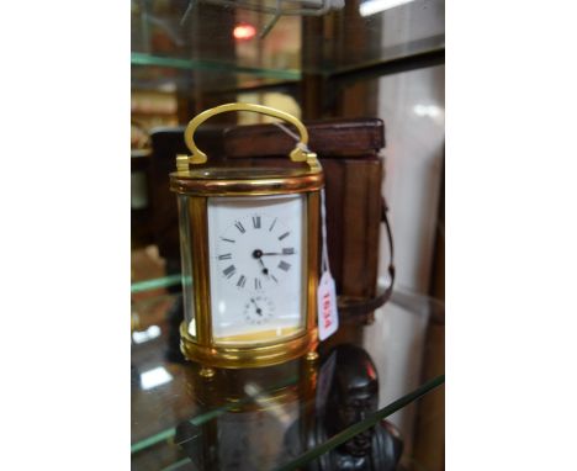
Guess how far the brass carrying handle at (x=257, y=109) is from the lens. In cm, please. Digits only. 32.2
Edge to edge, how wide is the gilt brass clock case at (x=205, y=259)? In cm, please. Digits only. 7.0
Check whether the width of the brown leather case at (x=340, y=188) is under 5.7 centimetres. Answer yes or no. No.
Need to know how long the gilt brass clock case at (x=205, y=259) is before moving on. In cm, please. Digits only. 13.6
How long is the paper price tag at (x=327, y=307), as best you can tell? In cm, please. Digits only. 3.9
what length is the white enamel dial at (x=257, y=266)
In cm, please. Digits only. 7.6
